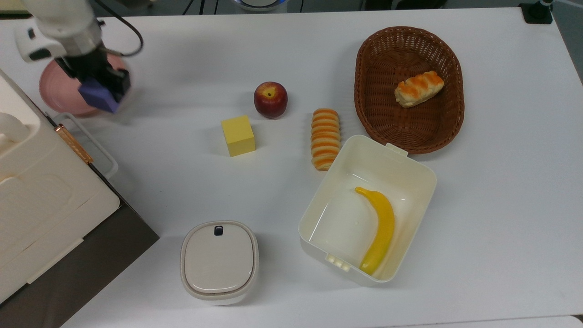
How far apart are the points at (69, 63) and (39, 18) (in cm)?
11.4
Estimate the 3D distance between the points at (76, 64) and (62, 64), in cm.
9.2
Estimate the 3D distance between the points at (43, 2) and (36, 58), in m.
0.12
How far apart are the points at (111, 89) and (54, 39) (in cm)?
16.9
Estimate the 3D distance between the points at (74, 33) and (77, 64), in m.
0.08
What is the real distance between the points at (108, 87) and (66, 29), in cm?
17.6
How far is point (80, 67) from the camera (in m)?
0.71
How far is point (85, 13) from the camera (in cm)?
63.3
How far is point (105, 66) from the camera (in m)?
0.74
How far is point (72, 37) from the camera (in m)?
0.64
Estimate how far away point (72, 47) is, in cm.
65.5
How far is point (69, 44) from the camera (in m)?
0.65
